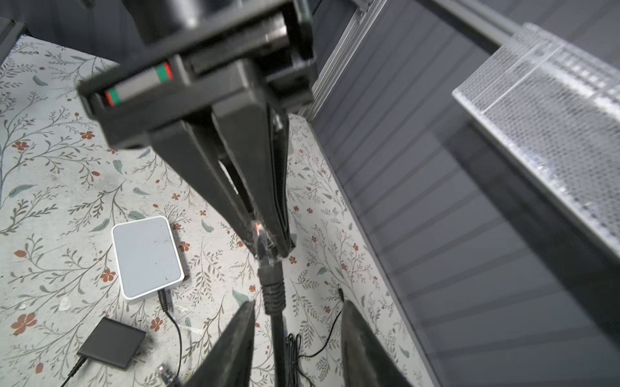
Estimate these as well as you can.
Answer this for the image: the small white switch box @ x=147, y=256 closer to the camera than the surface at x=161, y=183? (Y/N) Y
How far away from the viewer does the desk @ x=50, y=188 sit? 31.2 centimeters
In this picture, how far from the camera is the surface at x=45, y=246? 27.5 centimeters
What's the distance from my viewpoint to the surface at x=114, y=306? 27.6 centimeters
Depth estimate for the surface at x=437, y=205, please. 48.5 centimeters
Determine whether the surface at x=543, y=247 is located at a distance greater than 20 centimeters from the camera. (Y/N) Y
